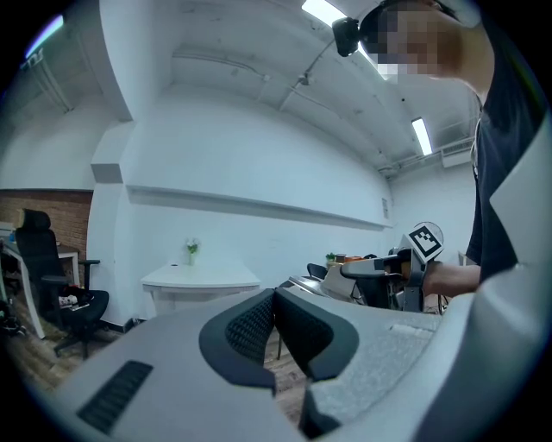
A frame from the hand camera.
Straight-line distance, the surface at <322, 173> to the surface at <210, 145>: 1.61 m.
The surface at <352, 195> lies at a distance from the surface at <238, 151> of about 2.06 m.
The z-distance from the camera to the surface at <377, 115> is 1.64 m.
